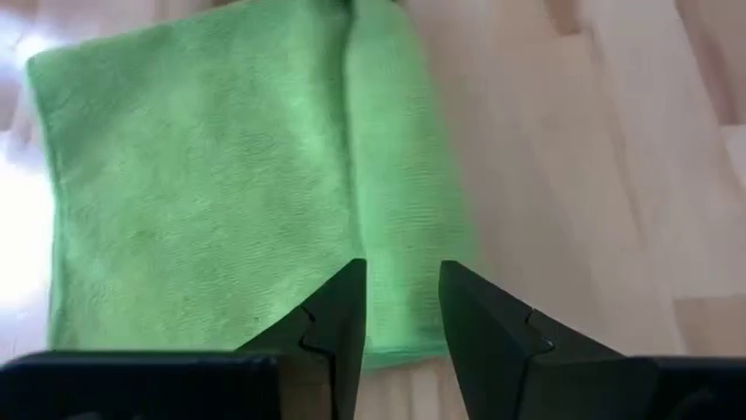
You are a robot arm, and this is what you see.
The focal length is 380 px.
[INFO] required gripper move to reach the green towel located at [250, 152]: 63 millimeters left; 26 millimeters up; 60 millimeters forward
